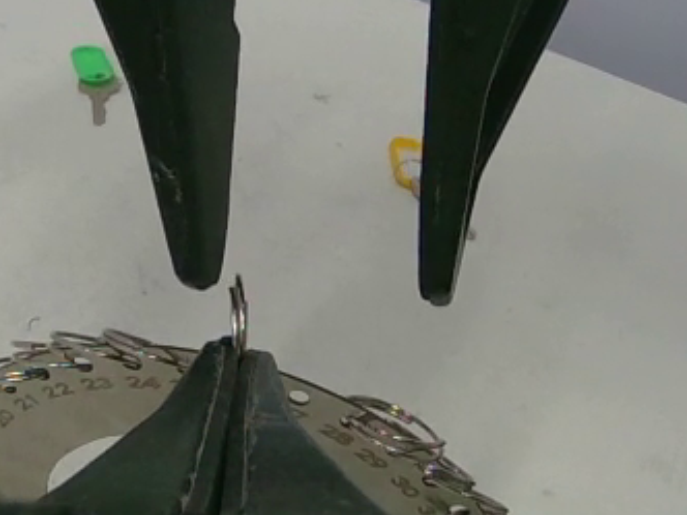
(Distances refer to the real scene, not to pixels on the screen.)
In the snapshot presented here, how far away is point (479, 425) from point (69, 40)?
36.8 cm

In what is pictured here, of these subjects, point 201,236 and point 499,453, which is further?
point 499,453

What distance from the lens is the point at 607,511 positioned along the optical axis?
0.336 m

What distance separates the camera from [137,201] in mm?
424

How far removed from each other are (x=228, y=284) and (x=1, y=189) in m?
0.135

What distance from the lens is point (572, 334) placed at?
1.343 ft

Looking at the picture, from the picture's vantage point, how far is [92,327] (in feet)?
1.165

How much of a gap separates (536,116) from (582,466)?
27.4cm

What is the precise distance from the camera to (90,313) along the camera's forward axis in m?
0.361

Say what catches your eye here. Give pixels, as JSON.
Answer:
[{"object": "keyring", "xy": [71, 418]}]

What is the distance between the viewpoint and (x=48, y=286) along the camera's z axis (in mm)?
368

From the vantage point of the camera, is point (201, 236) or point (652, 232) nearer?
point (201, 236)

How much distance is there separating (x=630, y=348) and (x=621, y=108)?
0.765ft

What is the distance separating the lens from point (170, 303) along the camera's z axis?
0.376 meters

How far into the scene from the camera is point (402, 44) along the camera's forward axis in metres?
0.599

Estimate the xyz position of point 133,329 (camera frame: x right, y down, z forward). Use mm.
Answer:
(-95, 33, 358)

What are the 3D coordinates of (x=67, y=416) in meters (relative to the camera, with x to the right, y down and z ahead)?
(-0.063, 0.036, 0.179)
